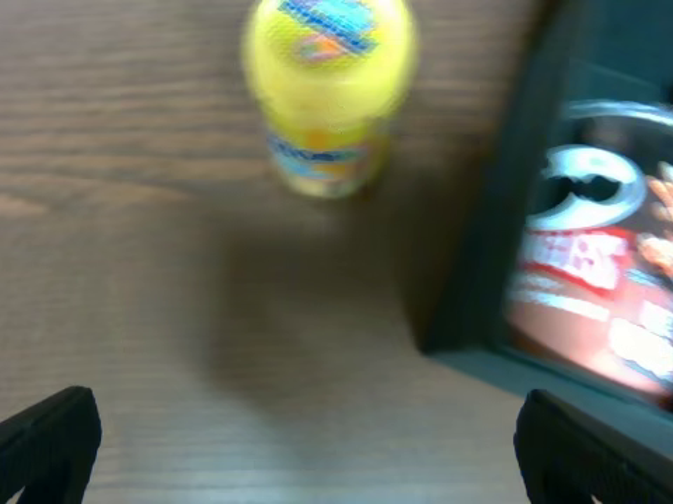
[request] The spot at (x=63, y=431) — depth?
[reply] 8.1 centimeters
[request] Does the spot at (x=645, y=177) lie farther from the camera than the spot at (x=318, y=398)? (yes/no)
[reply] no
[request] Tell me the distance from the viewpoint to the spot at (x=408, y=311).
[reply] 21.8 centimeters
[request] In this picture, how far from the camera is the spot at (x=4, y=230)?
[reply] 22.1 centimeters
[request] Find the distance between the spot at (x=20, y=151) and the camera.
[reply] 23.2 centimeters
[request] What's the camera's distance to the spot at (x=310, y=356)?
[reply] 21.1 centimeters
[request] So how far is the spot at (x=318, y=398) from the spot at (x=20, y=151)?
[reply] 20.4 centimeters
